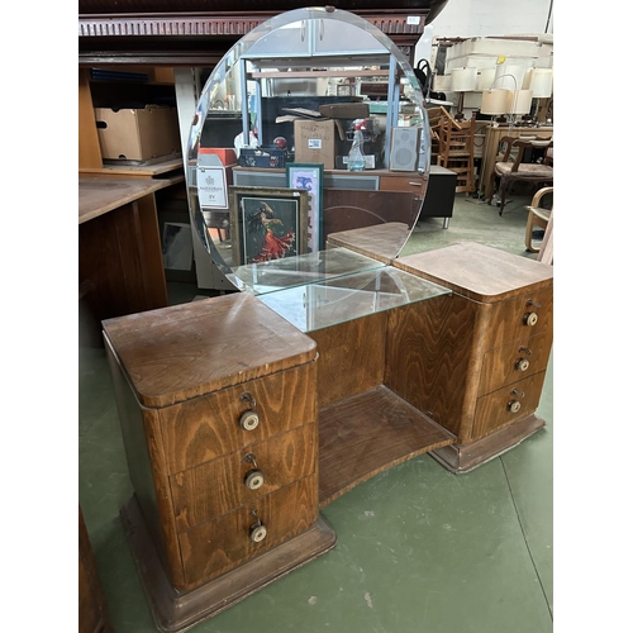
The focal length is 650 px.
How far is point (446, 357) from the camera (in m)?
2.260
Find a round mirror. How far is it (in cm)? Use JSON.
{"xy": [309, 150], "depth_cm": 195.6}
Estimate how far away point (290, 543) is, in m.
1.942
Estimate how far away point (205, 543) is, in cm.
175.6
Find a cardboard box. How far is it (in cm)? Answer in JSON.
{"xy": [138, 132], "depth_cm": 293.7}
